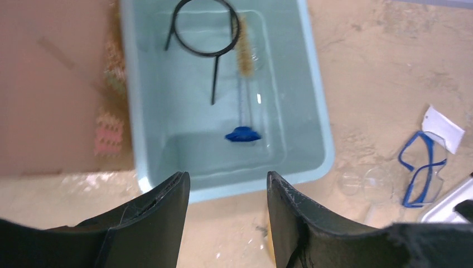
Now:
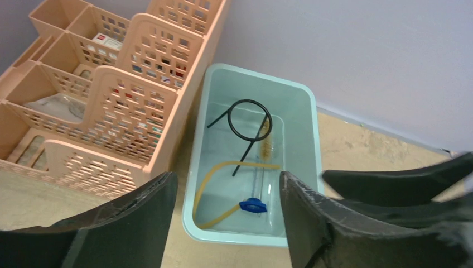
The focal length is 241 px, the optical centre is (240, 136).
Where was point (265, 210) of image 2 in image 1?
[259, 137]
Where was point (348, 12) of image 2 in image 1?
out of view
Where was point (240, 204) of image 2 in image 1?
[227, 137]
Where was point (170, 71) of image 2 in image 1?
out of view
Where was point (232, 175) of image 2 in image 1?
[210, 104]
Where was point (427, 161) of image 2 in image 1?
[463, 25]
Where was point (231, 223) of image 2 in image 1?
[220, 160]
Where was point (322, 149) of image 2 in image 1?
[322, 43]
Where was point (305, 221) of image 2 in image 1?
on the gripper
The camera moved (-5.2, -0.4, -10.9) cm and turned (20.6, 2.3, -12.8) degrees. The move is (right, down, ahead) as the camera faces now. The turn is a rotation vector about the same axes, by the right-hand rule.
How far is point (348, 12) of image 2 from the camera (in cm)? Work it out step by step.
In image 1: out of view, so can't triangulate
Estimated depth ≈ 41.2 cm
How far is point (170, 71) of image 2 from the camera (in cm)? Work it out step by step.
In image 1: out of view, so can't triangulate
Estimated depth ≈ 33.5 cm
